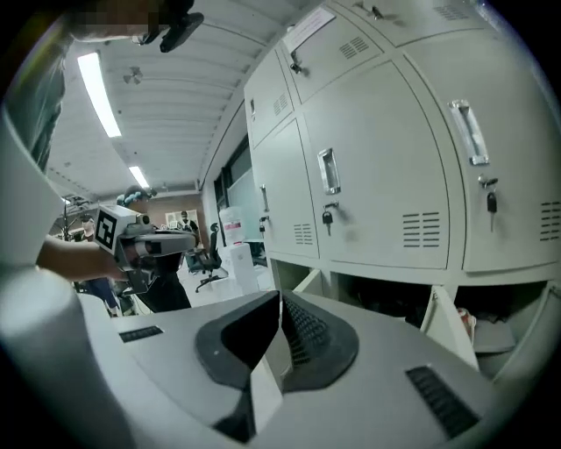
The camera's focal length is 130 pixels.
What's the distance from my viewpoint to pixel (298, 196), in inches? Somewhere near 14.0 inches.
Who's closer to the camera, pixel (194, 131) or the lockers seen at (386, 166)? Should be the lockers seen at (386, 166).
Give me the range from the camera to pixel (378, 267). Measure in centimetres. Maybe 21.8 centimetres.
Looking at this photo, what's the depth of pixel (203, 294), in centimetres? About 199.3 centimetres.
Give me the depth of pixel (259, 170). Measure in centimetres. Roughly 48.9 centimetres from the viewpoint.
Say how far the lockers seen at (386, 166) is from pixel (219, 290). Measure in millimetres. They're about 2558 millimetres apart.
